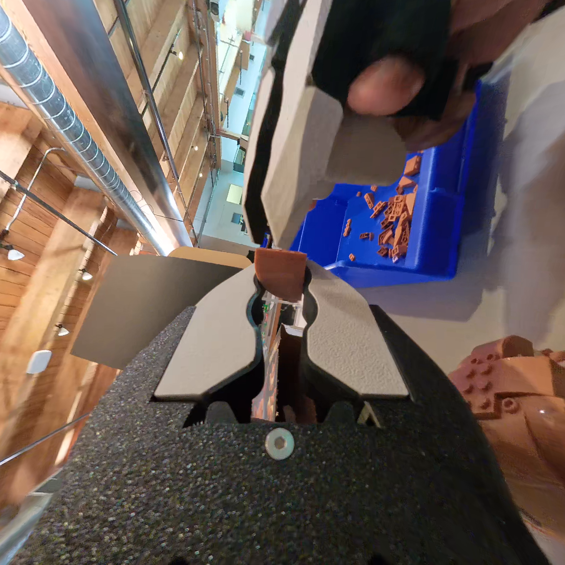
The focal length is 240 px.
Between the black fingerless glove at 388,28 and the blue bin at 434,253, the lens is nearest to the black fingerless glove.
Measured from the camera, the reddish-brown curved brick at 279,273 is 111 millimetres away.
The pale tabletop at 428,330 and the partly built brown brick model at 504,397 differ in depth, and the closer of them is the partly built brown brick model.
Between the spot at 491,324 and the spot at 332,105, the more distant from the lens is the spot at 491,324.
A straight line from the partly built brown brick model at 504,397 to the blue bin at 434,253 would be 107 millimetres long.
